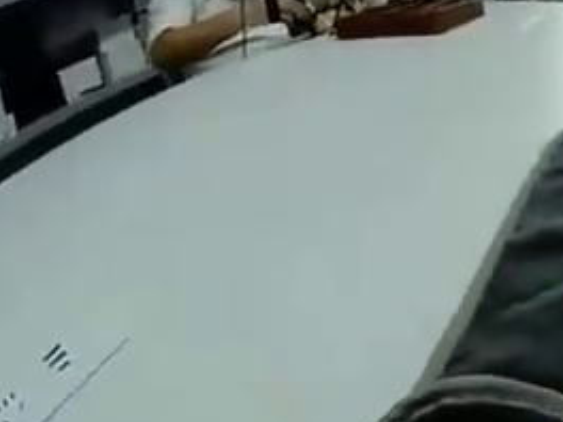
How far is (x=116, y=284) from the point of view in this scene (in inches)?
12.62

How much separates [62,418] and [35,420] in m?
0.018

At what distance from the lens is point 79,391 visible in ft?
0.702

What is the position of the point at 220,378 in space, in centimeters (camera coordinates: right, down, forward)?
(-3.4, 8.3, 21.7)

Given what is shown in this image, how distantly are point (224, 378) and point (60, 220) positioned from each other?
0.348m

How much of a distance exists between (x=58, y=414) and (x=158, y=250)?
18.6 centimetres

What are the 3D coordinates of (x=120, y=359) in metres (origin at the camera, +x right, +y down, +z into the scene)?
(-0.096, 0.080, 0.238)

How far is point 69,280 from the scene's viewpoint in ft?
1.105

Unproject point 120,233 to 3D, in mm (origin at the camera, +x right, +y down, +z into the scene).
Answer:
(-156, 19, 414)

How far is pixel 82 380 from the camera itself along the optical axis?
22.2 cm

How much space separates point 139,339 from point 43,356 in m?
0.067

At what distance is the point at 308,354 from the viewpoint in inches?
8.91

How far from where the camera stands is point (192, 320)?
0.269 meters

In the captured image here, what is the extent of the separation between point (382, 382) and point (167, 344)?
0.125 meters

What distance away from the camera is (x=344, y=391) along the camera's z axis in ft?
0.647

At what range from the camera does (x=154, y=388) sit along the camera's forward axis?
0.212 metres

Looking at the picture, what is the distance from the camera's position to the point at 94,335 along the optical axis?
262mm
